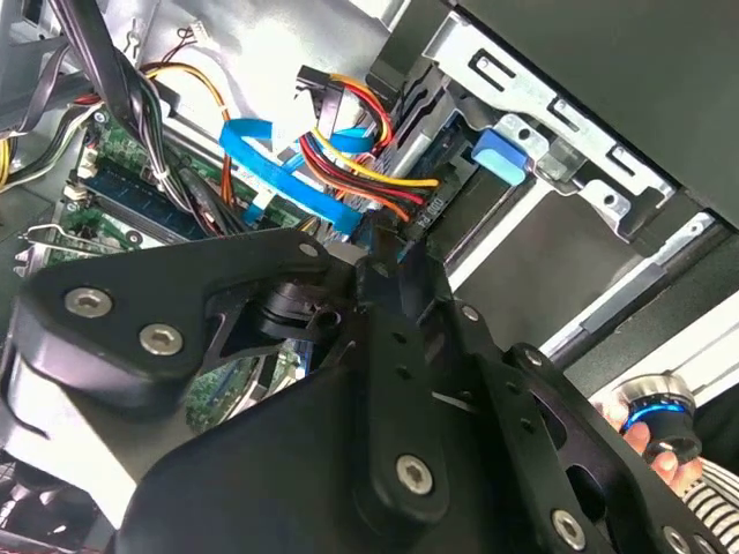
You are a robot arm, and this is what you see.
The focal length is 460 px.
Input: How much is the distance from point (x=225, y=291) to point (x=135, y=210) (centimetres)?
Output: It's about 22.9 cm.
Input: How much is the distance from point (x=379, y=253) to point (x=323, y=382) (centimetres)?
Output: It's about 5.9 cm.
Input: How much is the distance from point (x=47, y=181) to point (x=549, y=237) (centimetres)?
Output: It's about 32.5 cm.
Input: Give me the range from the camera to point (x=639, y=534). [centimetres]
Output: It's about 7.7 cm away.
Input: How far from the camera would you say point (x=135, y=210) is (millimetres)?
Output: 279 mm, roughly.
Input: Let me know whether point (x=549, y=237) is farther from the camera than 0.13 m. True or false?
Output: true
